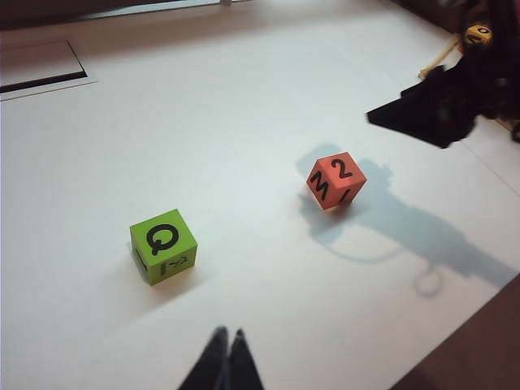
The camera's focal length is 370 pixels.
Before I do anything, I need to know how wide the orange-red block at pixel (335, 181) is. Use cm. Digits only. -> 7.2
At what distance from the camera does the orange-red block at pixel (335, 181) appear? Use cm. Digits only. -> 47.3
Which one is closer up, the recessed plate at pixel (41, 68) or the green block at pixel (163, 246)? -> green block
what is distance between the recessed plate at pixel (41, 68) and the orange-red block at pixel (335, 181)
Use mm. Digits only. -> 464
